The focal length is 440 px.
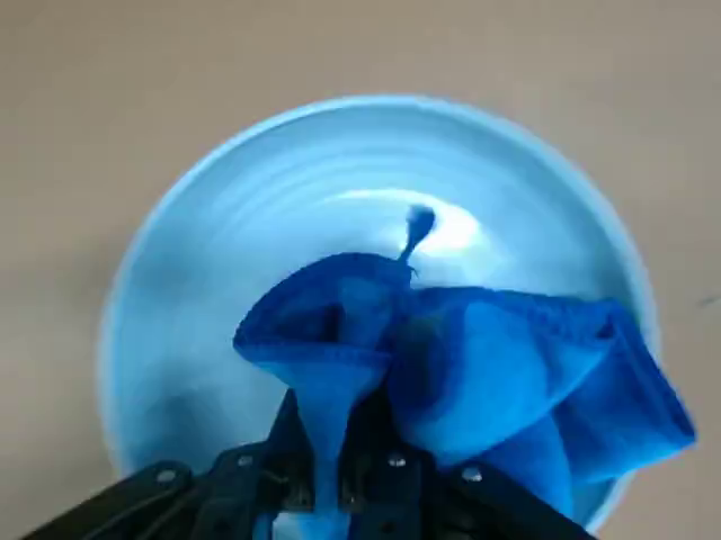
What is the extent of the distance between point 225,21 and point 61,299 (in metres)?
0.13

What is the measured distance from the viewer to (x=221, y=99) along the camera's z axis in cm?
16.9

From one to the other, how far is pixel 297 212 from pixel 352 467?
94mm

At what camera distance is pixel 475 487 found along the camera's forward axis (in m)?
0.09

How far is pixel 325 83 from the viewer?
0.556 feet

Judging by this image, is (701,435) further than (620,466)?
Yes

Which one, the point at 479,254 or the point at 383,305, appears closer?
the point at 383,305

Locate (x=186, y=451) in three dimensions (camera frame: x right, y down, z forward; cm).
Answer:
(-6.9, 6.9, 16.9)

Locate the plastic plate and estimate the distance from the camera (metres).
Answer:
(224, 236), 0.163 metres

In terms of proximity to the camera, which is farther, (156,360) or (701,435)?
(701,435)

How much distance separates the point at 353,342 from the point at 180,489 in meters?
0.07

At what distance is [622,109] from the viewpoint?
0.569ft

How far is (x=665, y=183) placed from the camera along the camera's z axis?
0.18m

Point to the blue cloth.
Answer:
(474, 359)

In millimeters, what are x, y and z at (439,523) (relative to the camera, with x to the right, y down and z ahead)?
(16, 54, 93)

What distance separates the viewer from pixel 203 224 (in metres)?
0.16

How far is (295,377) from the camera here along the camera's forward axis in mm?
127

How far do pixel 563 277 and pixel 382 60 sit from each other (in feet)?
0.36

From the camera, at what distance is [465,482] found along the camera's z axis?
9.6cm
